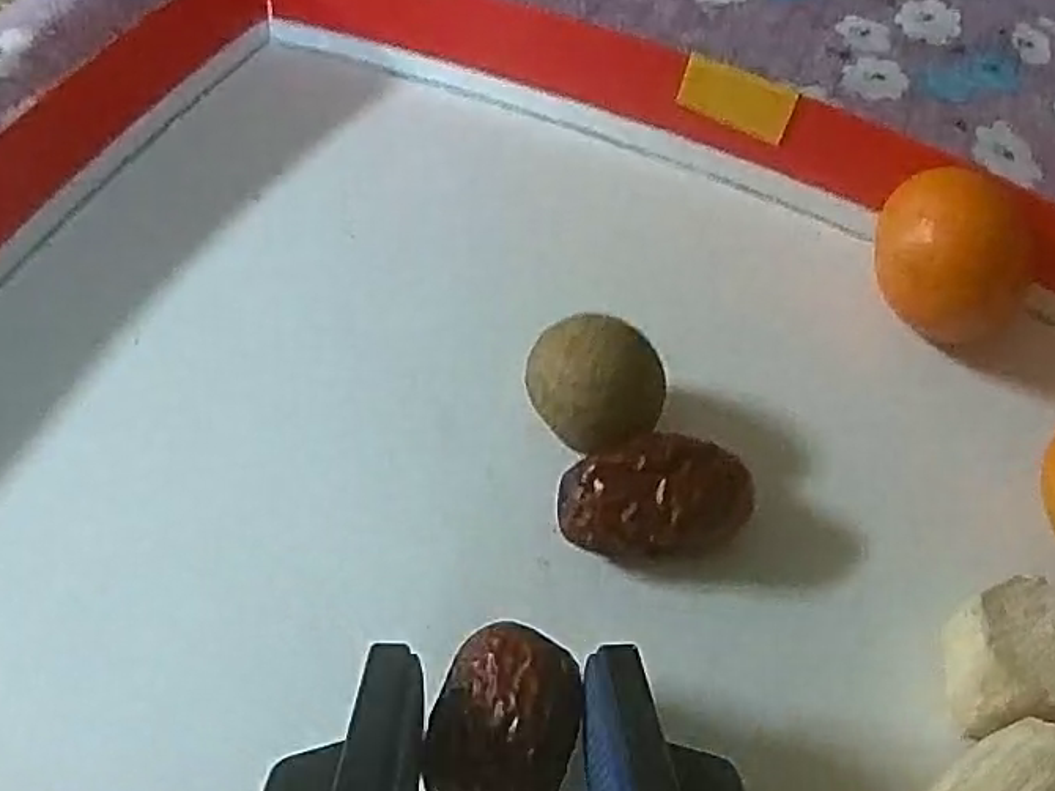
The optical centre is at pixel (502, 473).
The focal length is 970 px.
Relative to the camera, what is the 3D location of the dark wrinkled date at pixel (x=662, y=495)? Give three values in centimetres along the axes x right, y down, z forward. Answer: [2.4, 0.7, 14.3]
